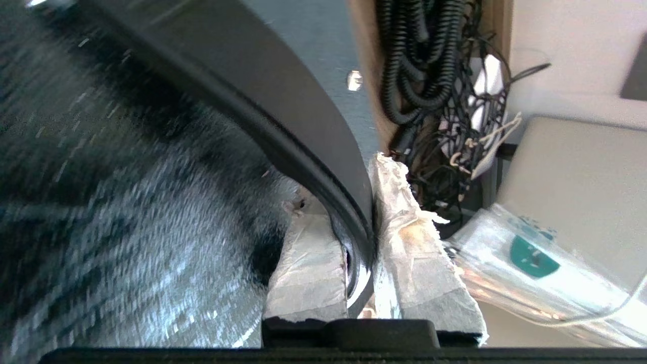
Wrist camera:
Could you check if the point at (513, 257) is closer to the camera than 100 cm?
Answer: yes
